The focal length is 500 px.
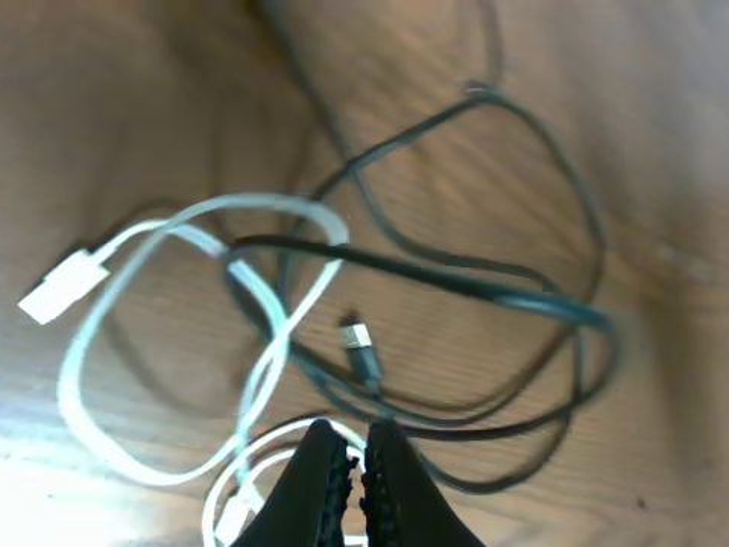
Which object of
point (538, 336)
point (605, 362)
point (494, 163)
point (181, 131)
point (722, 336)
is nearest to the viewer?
point (181, 131)

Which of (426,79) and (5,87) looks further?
(426,79)

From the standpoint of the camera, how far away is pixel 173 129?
0.199 metres

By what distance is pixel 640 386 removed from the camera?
1.289ft

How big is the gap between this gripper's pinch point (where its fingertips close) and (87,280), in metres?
0.138

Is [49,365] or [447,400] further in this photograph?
[447,400]

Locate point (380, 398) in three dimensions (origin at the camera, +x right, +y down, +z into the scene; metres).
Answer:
(0.008, 0.066, 0.260)

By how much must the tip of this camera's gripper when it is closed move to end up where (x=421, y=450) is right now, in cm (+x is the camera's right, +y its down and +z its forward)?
(3.5, 6.5, 18.1)

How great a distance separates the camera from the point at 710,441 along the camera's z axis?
46.1 centimetres

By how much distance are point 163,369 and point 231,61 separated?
0.134 meters

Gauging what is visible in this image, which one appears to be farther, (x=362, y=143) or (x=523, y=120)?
(x=523, y=120)

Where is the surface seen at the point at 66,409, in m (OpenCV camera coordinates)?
(-0.113, 0.051, 0.182)

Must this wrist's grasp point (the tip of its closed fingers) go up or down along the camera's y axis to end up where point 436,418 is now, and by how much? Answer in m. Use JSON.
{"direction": "down", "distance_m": 0.048}

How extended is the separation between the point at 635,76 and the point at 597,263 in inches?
5.77

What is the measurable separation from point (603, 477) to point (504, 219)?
0.220 meters

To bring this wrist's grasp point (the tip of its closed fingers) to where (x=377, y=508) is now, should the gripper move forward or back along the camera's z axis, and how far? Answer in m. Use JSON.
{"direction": "back", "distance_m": 0.028}

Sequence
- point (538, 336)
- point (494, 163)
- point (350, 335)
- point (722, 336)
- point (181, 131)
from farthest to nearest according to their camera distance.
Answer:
point (722, 336)
point (538, 336)
point (494, 163)
point (350, 335)
point (181, 131)

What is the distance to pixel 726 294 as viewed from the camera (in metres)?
0.467

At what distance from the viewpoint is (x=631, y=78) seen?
369 millimetres

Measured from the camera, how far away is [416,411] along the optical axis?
0.895ft

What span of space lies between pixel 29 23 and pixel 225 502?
0.670ft

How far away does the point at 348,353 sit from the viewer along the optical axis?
9.72 inches

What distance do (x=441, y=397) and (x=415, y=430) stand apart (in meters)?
0.024

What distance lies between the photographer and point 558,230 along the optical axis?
33.1 cm

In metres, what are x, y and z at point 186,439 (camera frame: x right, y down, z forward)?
(-0.076, 0.071, 0.207)

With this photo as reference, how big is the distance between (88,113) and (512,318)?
25.1cm

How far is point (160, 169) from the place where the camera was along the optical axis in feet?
0.645
